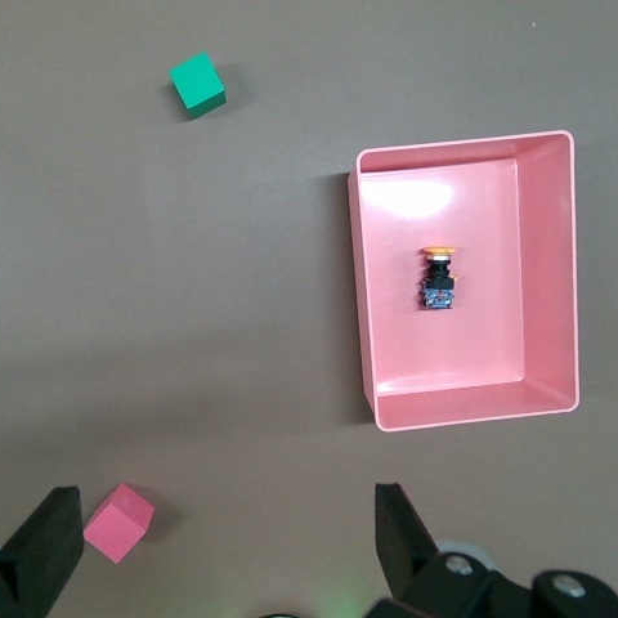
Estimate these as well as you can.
Input: Is the pink bin at pixel [492, 357] found to the left or right of the green cube at pixel [197, 83] in this wrist-cam image?
Output: right
Input: Does the green cube at pixel [197, 83] come in wider than 1 inch? Reply YES or NO.
Output: YES
Input: For the green cube at pixel [197, 83] to reach the pink bin at pixel [492, 357], which vertical direction in the image does it need to move?
Output: down
